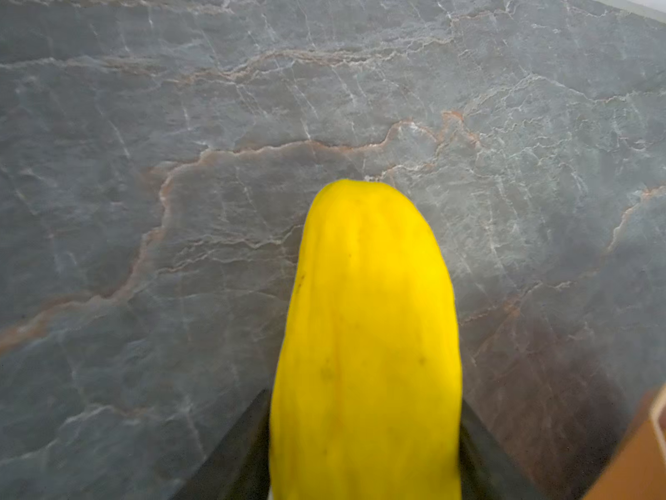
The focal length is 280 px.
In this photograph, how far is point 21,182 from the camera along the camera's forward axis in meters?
0.097

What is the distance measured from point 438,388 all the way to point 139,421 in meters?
0.095

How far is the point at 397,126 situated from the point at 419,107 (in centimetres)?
1.9

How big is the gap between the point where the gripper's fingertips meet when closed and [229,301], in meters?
0.056

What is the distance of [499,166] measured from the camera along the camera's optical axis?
15.5 centimetres

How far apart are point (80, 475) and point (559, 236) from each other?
0.766 feet

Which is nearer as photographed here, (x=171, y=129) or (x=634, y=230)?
(x=171, y=129)

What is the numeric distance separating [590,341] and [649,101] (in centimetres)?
20.9

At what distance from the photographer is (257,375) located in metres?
0.107

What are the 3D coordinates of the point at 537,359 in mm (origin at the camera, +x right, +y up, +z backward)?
(106, -53, -139)

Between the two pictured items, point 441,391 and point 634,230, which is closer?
point 441,391

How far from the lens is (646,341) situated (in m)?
0.165

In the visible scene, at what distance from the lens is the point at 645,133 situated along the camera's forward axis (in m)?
0.204

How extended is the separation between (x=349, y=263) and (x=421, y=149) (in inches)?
3.70

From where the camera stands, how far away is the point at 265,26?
0.423ft

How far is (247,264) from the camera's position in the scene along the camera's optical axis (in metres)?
0.112

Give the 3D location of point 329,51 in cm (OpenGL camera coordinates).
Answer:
(-0.1, 9.1, -13.6)

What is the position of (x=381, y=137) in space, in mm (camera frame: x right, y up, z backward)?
(25, 52, -137)

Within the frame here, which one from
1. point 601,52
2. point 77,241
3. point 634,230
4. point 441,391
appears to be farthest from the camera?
point 601,52

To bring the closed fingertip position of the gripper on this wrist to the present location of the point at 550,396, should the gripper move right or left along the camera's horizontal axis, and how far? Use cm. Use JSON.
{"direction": "right", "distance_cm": 10.5}

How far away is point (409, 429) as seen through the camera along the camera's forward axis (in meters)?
0.068

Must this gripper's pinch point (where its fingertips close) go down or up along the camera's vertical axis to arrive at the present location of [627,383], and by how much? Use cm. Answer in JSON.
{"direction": "down", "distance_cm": 2.3}

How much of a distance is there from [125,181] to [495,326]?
0.170 meters

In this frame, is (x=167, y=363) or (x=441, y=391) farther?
(x=167, y=363)

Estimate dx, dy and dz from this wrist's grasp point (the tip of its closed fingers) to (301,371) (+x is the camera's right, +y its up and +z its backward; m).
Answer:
(-0.013, 0.020, 0.019)

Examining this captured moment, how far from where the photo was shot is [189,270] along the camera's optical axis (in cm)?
10.6

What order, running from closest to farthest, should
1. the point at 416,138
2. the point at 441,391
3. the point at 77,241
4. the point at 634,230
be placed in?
the point at 441,391 → the point at 77,241 → the point at 416,138 → the point at 634,230
